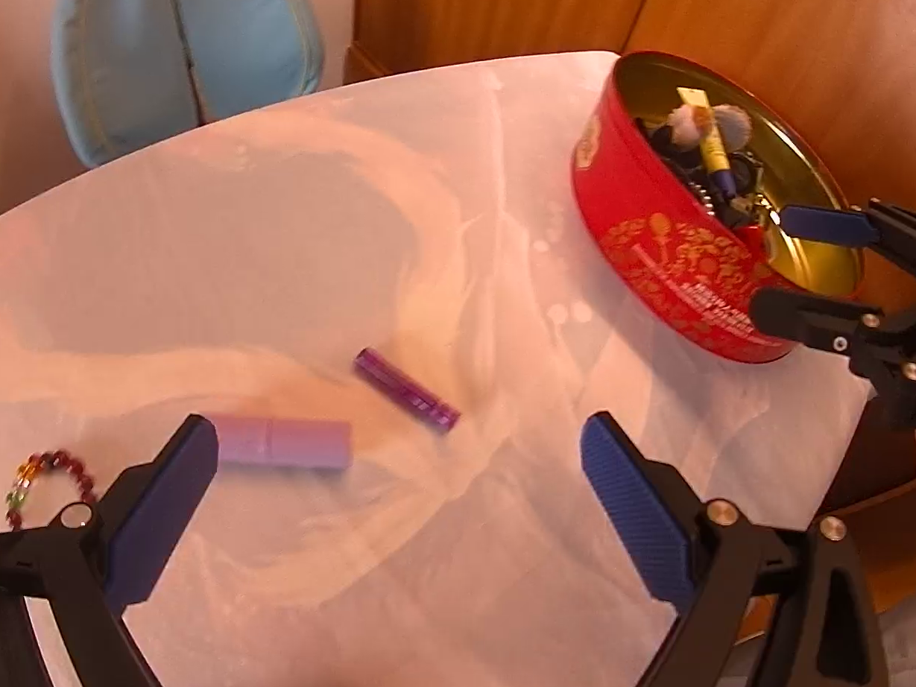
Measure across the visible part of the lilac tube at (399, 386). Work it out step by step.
True size ≈ 5.8 cm
Endpoints: (357, 356), (452, 425)
Size in pixels = √((452 - 357)² + (425 - 356)²) = 117 px
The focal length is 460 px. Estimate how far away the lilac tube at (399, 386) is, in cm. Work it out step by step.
Depth = focal length × true size / size in pixels = 460 × 5.8 / 117 = 22.8 cm
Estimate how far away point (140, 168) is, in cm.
29.3
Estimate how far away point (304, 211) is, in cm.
28.4
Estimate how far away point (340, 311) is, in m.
0.248
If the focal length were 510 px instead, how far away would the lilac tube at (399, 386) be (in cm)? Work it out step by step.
Depth = focal length × true size / size in pixels = 510 × 5.8 / 117 = 25.3 cm
